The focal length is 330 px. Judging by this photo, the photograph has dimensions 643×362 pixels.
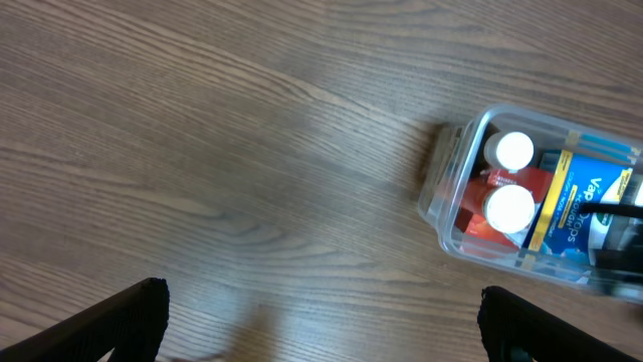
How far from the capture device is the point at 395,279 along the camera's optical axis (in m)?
0.380

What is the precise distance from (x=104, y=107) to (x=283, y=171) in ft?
0.641

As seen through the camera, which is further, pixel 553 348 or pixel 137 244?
pixel 137 244

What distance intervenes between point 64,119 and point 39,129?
28 mm

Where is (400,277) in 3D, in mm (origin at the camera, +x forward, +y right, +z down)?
(380, 90, 111)

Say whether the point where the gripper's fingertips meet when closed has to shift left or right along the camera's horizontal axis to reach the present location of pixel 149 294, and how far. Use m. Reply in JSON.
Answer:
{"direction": "left", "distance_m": 0.045}

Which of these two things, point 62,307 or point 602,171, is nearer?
point 602,171

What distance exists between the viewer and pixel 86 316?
68 mm

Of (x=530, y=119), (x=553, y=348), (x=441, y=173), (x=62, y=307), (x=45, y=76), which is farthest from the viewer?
(x=62, y=307)

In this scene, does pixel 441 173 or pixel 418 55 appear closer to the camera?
pixel 441 173

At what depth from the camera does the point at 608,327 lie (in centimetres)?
40.8

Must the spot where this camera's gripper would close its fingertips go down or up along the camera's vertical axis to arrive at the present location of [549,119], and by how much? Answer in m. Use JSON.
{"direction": "up", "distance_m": 0.085}

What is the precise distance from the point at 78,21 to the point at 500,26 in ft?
1.425

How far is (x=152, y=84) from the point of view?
0.334 m

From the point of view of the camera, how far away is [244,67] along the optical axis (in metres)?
0.337

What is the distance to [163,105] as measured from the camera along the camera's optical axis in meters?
0.337

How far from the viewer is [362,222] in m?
0.368

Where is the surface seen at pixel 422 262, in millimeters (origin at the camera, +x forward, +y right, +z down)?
(380, 115, 94)

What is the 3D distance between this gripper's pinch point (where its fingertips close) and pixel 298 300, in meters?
0.301

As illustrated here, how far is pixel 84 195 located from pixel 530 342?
407 millimetres

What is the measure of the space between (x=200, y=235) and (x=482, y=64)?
36.0cm

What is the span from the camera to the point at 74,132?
0.336 meters

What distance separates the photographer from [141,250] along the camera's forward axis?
357 millimetres

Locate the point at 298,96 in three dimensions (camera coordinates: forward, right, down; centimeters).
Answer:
(34.4, -2.6, -9.1)

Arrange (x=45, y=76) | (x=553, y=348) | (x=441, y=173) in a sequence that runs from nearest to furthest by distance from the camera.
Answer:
1. (x=553, y=348)
2. (x=441, y=173)
3. (x=45, y=76)

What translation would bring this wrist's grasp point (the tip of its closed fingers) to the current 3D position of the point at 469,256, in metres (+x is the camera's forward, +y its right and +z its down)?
(0.184, 0.127, 0.031)

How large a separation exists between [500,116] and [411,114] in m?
0.106
